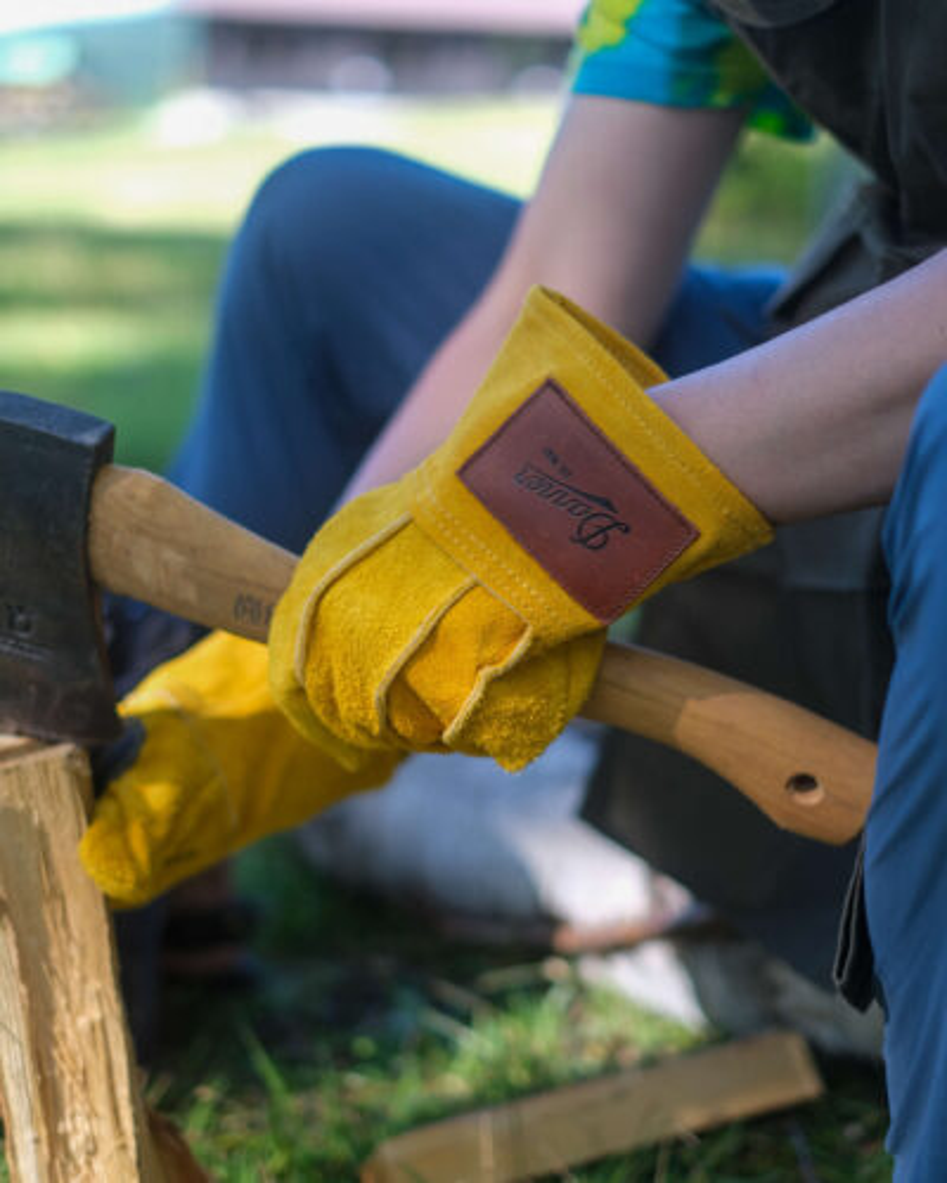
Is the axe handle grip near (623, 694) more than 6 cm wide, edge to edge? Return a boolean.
False
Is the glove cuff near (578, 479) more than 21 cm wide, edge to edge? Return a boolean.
False
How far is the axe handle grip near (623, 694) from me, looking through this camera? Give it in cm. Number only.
102.2
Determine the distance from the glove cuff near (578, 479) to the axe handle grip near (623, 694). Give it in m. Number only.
0.116
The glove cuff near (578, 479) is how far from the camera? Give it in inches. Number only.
37.8
